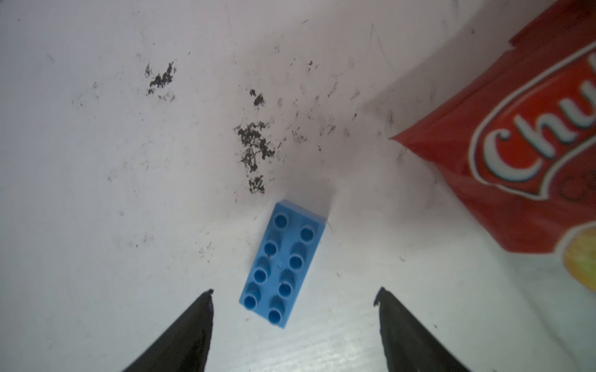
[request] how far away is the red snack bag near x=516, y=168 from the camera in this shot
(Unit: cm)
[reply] 7.7 cm
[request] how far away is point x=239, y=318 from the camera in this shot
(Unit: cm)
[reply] 14.8 cm
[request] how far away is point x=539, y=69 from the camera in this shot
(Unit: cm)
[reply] 8.1 cm
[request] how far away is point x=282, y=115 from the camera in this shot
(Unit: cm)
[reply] 14.2 cm
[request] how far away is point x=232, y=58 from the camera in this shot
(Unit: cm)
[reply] 14.9 cm
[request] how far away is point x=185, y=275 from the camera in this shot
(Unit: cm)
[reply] 15.6 cm
